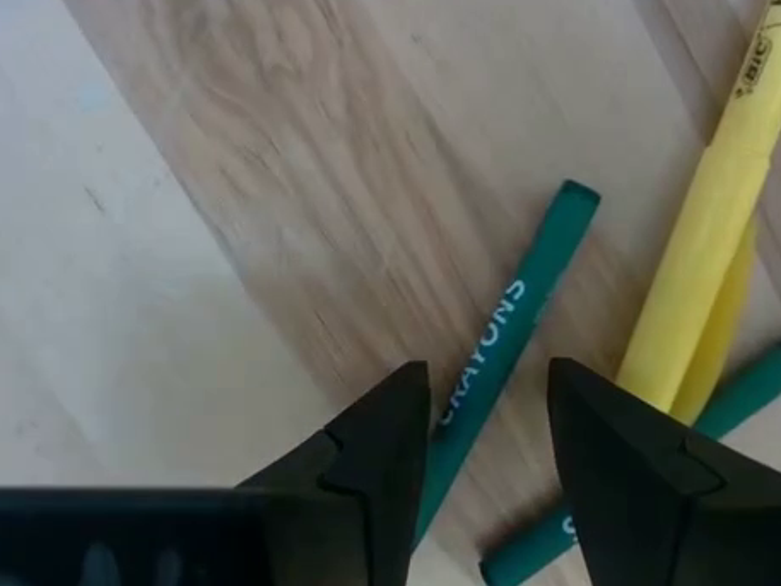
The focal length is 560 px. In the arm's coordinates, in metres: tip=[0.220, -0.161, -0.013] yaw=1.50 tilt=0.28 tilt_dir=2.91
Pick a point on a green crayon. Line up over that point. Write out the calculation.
Green crayon: at (508, 344)
Where the gripper would land: (490, 387)
Gap right in the image ≈ 0.002 m
Gap up in the image ≈ 0.010 m
Image right, in the arm's axes = (cos(yaw), sin(yaw)) = (cos(1.50), sin(1.50)) = (0.071, 0.997)
Image up, in the arm's axes = (-sin(yaw), cos(yaw)) = (-0.997, 0.071)
Move = gap right × image right + gap up × image up = 0.002 × (0.071, 0.997) + 0.010 × (-0.997, 0.071) = (-0.010, 0.003) m
New position = tip + move = (0.220, -0.161) + (-0.010, 0.003) = (0.210, -0.158) m
Distance to move = √((-0.010)² + 0.003²) = 0.010 m
Lined up already (within 0.02 m)? 0.010 < 0.02, so yes
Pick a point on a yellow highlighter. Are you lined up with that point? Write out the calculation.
Yellow highlighter: at (727, 202)
Where the gripper would land: (490, 387)
Gap right in the image ≈ 0.040 m
Gap up in the image ≈ 0.035 m
Image right, in the arm's axes = (cos(yaw), sin(yaw)) = (cos(1.50), sin(1.50)) = (0.071, 0.997)
Image up, in the arm's axes = (-sin(yaw), cos(yaw)) = (-0.997, 0.071)
Move = gap right × image right + gap up × image up = 0.040 × (0.071, 0.997) + 0.035 × (-0.997, 0.071) = (-0.032, 0.042) m
New position = tip + move = (0.220, -0.161) + (-0.032, 0.042) = (0.188, -0.119) m
Distance to move = √((-0.032)² + 0.042²) = 0.053 m
Lined up (within 0.02 m)? 0.053 ≥ 0.02, so no
